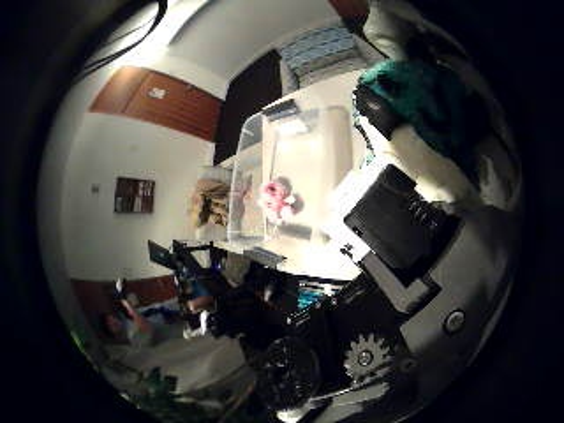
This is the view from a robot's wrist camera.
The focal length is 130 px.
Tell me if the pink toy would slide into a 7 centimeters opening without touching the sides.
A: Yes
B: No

B

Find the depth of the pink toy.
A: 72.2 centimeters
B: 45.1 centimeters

B

